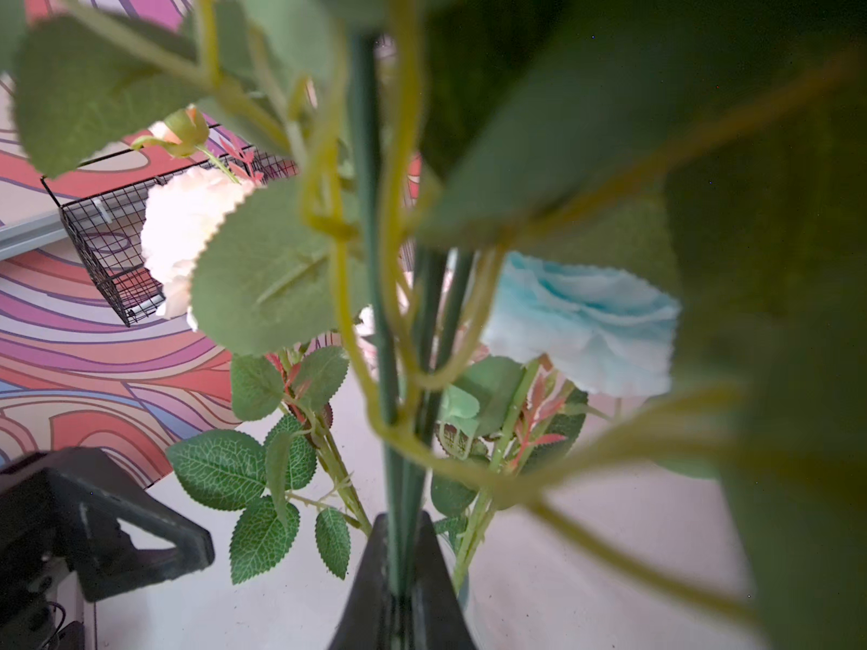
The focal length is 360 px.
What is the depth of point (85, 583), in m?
0.175
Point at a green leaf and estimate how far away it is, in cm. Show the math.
Location: (216, 461)
Edges: (205, 432), (242, 507)
Size in the image = √((242 - 205)² + (507 - 432)²) = 84 px
Actual size ≈ 4.2 cm
Distance from the camera = focal length · actual size / size in the image = 360 · 4.2 / 84 = 18.0 cm
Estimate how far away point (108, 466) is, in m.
0.171
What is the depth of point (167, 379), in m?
0.623
